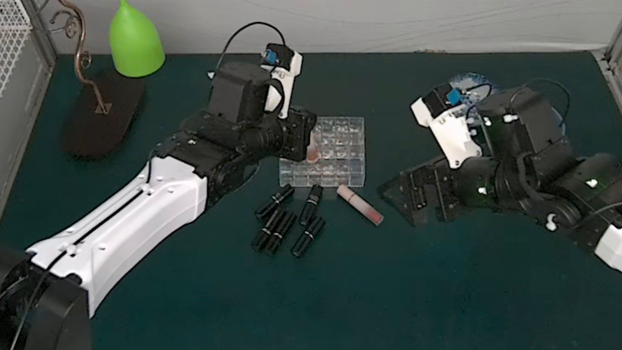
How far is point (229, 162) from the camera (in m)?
0.630
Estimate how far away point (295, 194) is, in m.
1.015
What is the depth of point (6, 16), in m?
0.762
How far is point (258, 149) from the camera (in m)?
0.717
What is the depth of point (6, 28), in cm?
76.0
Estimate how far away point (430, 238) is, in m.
0.969
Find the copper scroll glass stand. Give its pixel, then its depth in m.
(101, 121), 1.114 m
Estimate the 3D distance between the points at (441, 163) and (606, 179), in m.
0.176
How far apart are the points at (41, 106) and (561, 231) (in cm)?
97.7
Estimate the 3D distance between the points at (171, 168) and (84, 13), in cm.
49.4
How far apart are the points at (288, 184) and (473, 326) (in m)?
0.368
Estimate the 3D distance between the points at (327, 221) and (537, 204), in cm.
48.5
